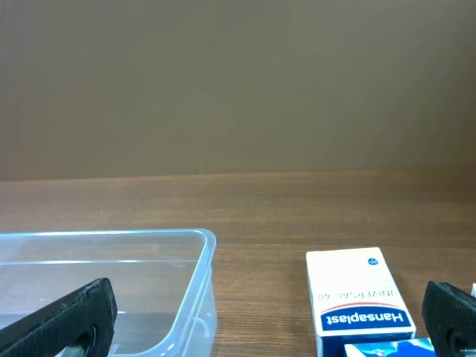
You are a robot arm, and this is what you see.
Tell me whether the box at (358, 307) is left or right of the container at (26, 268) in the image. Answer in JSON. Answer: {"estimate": "right"}
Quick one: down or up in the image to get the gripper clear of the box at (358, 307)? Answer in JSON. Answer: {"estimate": "up"}
